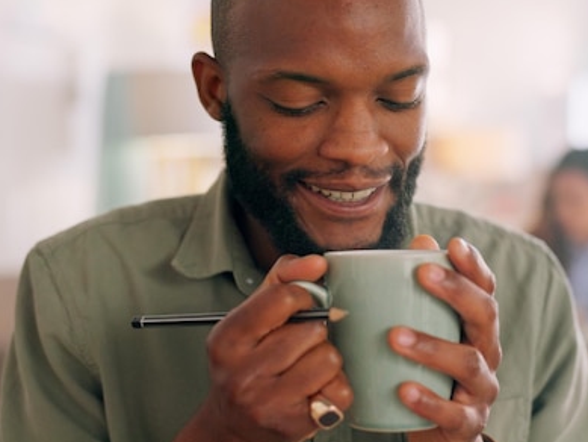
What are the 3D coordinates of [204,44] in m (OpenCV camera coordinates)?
(-0.40, -0.78, 4.91)

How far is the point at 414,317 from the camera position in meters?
0.74

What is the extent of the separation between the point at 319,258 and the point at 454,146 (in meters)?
5.61

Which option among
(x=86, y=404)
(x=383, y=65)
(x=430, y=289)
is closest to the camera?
(x=430, y=289)

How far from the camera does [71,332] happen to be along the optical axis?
1059 mm

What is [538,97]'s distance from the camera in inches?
260

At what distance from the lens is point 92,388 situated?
42.1 inches

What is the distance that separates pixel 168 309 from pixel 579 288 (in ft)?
10.7

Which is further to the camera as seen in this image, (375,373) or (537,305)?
(537,305)

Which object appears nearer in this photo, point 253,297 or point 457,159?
point 253,297

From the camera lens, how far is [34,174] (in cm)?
447

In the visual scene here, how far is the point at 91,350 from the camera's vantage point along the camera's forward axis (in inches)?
41.6

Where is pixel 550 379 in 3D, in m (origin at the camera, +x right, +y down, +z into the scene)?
(0.26, 0.16, 1.09)

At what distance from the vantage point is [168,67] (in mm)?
5017

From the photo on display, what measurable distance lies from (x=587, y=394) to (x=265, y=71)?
18.4 inches

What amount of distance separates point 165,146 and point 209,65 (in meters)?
3.72

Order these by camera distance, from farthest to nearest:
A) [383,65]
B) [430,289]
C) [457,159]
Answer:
1. [457,159]
2. [383,65]
3. [430,289]

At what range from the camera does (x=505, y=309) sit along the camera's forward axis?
1.10 m

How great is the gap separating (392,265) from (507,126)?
613 centimetres

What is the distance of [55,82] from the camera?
15.0 ft

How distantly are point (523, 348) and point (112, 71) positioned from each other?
3.86 metres

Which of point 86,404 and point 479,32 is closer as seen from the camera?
point 86,404

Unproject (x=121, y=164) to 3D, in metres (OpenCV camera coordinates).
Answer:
(-0.72, -0.24, 4.62)
